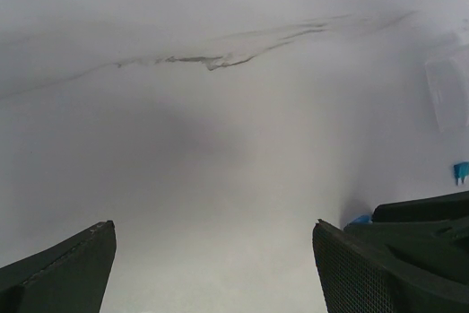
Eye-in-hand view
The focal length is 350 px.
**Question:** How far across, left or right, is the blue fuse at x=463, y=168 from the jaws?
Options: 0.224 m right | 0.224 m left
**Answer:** 0.224 m right

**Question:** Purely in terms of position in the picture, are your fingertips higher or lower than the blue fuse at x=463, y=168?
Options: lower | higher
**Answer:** lower

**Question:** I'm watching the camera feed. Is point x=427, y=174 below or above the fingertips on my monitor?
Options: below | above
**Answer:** above

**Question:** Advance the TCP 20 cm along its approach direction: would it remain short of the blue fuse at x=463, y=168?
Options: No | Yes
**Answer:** No

